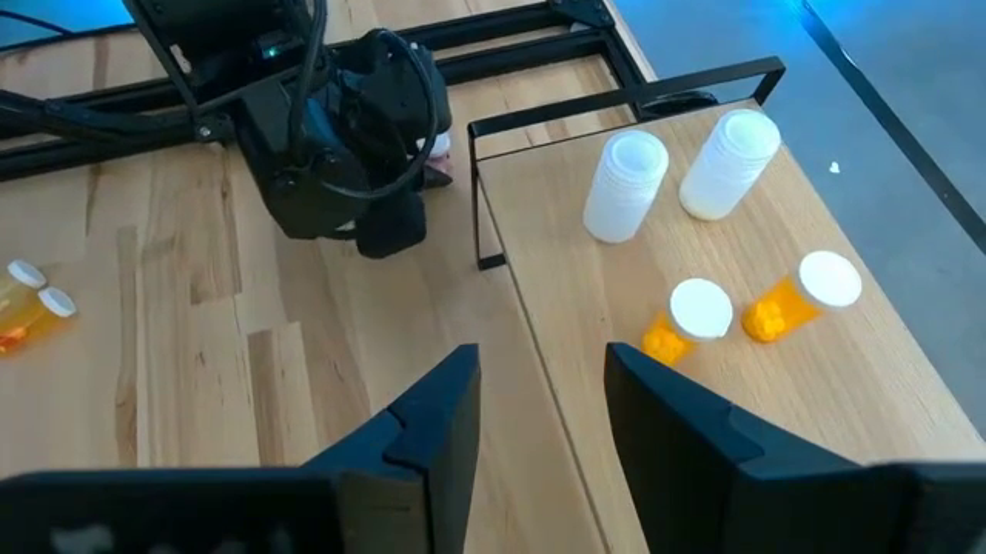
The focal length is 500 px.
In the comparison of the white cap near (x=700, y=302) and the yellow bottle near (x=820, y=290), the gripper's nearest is the white cap.
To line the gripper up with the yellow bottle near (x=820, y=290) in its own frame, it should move 125 mm to the right and 24 mm down.
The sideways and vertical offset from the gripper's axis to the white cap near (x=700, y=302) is 72 mm to the right and 28 mm down.
